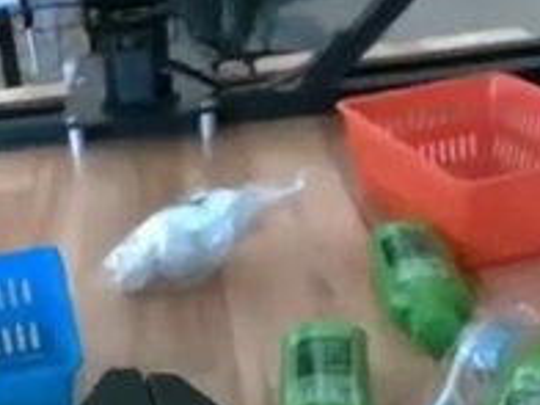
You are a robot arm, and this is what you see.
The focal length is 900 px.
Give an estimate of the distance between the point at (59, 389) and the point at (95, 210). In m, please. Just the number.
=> 0.297
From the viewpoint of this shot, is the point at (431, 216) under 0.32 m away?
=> No
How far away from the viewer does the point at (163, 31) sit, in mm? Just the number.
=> 740
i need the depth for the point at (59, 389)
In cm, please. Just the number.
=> 34.8
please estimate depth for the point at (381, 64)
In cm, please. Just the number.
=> 83.4
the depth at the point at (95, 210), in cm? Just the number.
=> 63.3
